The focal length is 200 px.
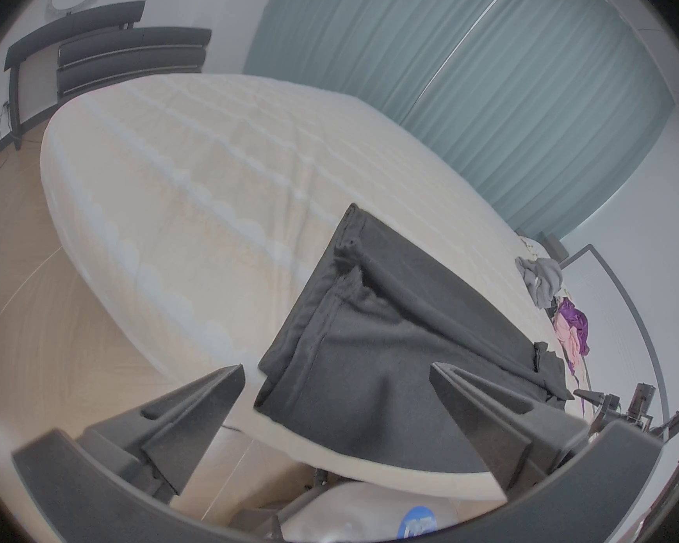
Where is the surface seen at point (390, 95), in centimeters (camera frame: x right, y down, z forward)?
(37.5, -129.3, 117.0)

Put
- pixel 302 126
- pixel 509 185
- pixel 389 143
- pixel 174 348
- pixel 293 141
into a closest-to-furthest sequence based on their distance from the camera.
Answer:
1. pixel 174 348
2. pixel 293 141
3. pixel 302 126
4. pixel 389 143
5. pixel 509 185

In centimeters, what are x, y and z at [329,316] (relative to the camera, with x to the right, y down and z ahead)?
(-0.7, 2.9, 13.2)

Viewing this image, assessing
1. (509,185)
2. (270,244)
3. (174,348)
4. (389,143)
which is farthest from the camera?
(509,185)

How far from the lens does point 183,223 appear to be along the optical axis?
0.121 meters

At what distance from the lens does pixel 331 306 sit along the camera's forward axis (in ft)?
0.445

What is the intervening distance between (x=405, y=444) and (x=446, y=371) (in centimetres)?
7.9

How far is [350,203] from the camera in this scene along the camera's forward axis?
0.235 meters

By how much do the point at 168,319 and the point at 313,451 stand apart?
114mm

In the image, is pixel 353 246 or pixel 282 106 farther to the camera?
pixel 282 106

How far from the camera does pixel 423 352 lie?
155 mm

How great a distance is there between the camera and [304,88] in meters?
0.573

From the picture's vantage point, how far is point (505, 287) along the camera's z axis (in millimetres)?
370

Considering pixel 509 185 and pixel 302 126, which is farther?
pixel 509 185

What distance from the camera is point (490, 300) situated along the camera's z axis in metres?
0.289

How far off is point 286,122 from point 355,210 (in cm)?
23.2

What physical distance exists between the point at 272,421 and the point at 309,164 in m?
0.264

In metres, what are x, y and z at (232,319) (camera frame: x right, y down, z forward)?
(-0.063, 0.029, 0.110)

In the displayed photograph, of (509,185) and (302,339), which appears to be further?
(509,185)

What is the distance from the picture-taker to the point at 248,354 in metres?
0.105

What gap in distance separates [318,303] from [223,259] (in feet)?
0.232

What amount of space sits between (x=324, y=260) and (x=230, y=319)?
0.271ft

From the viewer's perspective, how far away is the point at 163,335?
0.286ft
